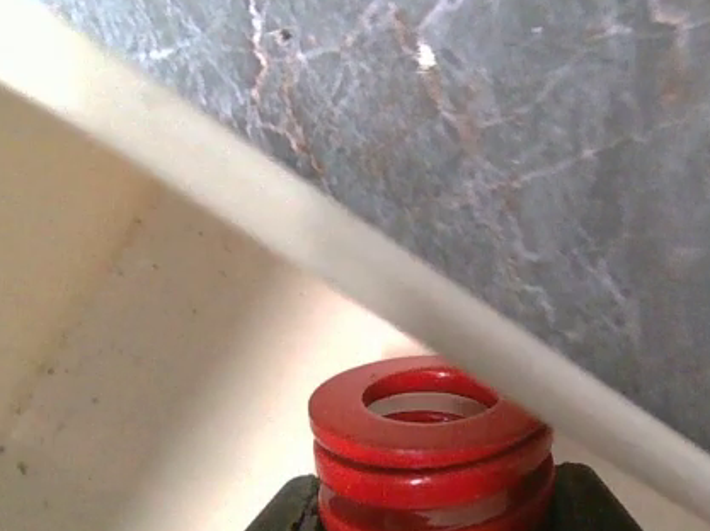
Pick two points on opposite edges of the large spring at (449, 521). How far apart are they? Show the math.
Physical size ≈ 2.6 cm
Opposite edges: (322, 521), (545, 521)
Size in the image = 545 - 322 = 223 px
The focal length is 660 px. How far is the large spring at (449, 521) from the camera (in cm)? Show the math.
Depth = focal length · physical size / size in the image = 660 · 2.6 / 223 = 7.7 cm
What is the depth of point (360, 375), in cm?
9.6
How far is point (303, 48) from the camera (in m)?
0.094
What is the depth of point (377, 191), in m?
0.101
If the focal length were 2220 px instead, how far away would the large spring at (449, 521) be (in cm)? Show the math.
Depth = focal length · physical size / size in the image = 2220 · 2.6 / 223 = 25.9 cm
